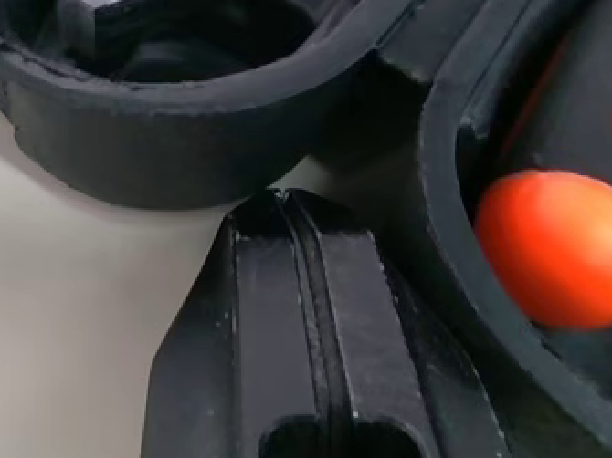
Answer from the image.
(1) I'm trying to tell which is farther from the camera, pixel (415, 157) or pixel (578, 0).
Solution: It would be pixel (578, 0).
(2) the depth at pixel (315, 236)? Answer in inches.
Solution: Roughly 3.0 inches.
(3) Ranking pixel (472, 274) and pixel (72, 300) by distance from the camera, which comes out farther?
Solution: Pixel (72, 300), by depth.
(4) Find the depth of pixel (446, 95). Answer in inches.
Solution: 3.1 inches, roughly.
